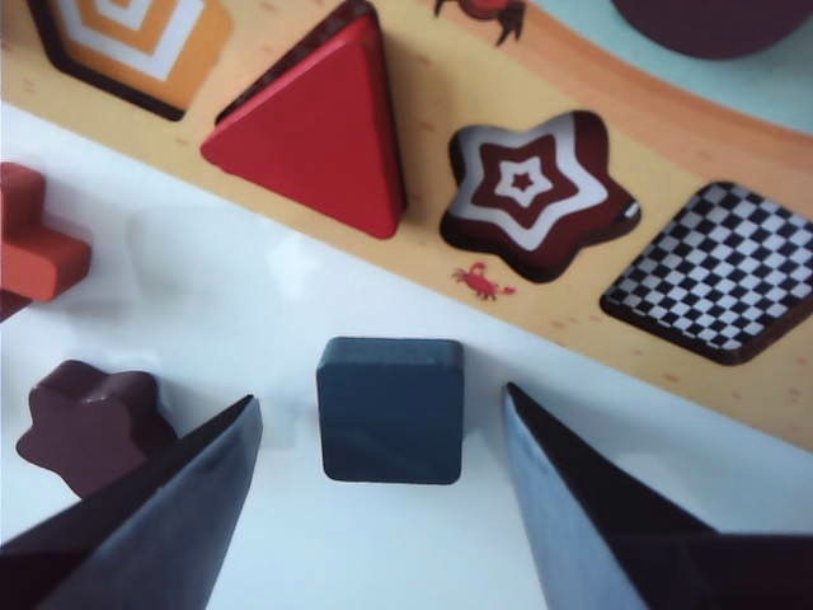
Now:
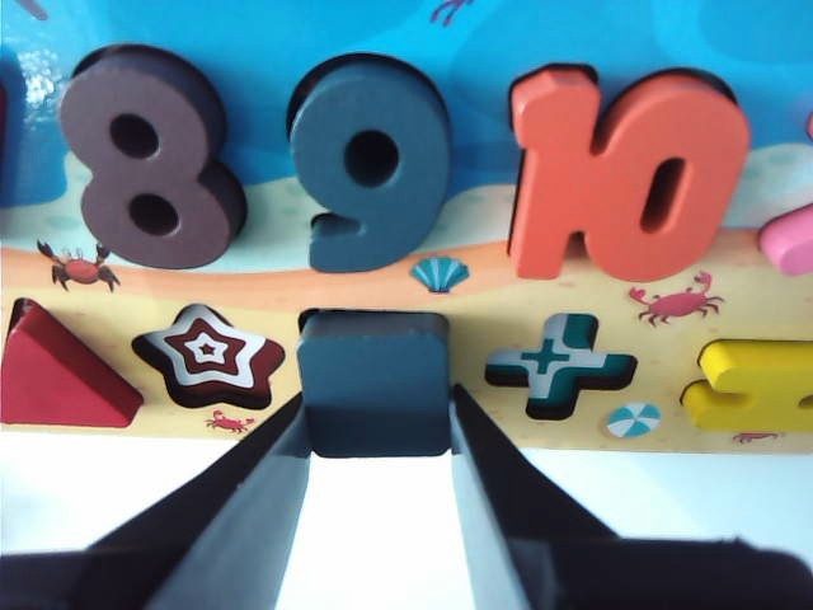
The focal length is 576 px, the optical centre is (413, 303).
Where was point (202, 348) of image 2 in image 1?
[516, 178]
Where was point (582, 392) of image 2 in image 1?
out of view
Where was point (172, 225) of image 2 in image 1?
out of view
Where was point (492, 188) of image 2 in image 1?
out of view
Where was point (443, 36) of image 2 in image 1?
out of view
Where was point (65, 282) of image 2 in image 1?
[443, 3]
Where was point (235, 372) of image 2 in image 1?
[528, 225]
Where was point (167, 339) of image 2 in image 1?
[483, 147]
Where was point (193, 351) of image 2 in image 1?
[502, 177]
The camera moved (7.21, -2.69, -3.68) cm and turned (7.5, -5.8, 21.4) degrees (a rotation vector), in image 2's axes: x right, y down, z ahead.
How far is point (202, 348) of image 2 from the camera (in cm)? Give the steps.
In image 1: (516, 178)
Lens distortion: small
Without the rotation = (516, 178) rotated by (-7.5, 5.8, -21.4) degrees = (534, 213)
Disparity in x = 534 − 202 = 332 px
Pixels from centre = 534 − 413 = 121 px
Depth = (focal length × move right − pixels from centre × move ahead) ÷ disparity = (576 × 7.21 − 121 × (-3.68)) ÷ 332 = (4152.96 − (-445.28)) ÷ 332 = 4598.24 ÷ 332 = 13.9 cm
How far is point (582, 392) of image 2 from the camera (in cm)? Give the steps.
In image 1: out of view, so can't triangulate
Estimated depth ≈ 14.1 cm
